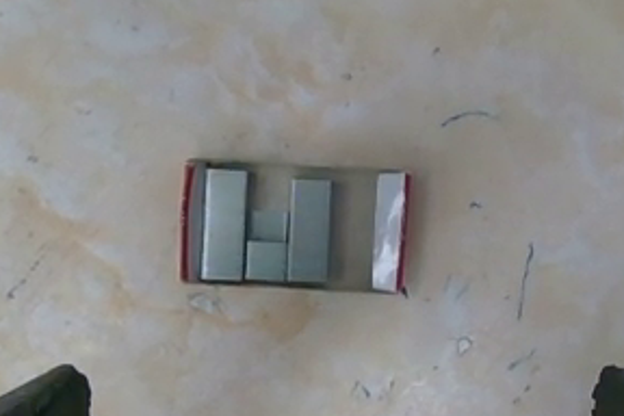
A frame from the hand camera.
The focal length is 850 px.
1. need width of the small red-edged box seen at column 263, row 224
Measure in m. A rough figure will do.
approx. 0.04 m
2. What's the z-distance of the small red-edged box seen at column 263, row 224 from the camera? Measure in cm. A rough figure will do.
approx. 26 cm
